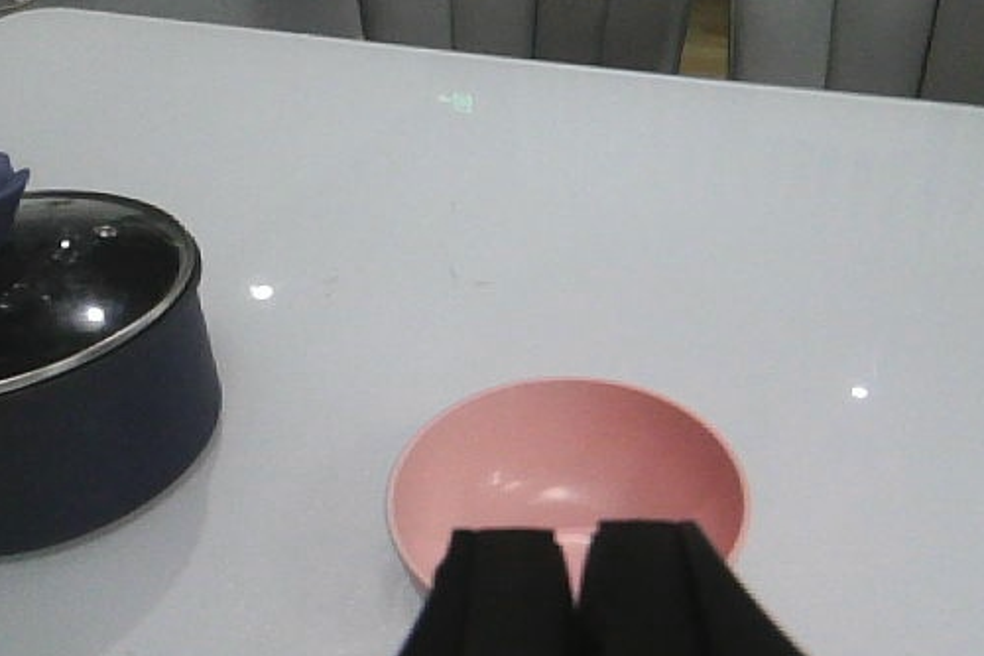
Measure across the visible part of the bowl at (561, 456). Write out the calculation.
Real size ≈ 13.0 cm
Edges: (390, 484), (744, 484)
Size in the image = 744 - 390 = 354 px
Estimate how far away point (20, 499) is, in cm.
38.9
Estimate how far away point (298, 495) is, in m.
0.438
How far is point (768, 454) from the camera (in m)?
0.460
